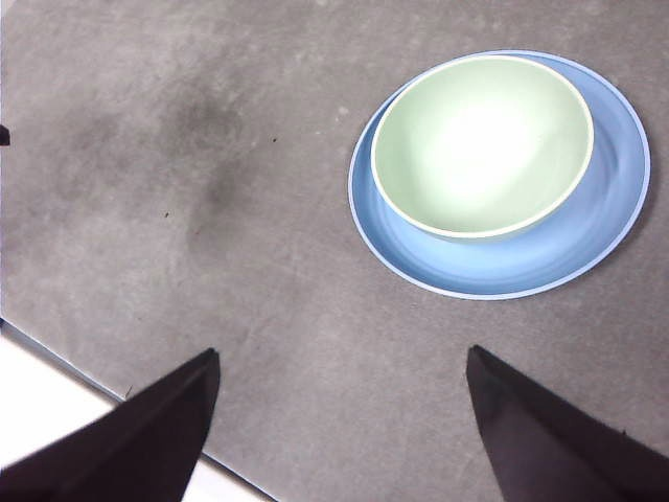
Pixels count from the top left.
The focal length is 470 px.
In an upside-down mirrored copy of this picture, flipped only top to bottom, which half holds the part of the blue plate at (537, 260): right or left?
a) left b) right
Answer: b
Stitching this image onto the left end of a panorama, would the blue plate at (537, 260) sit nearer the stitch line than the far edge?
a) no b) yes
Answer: b
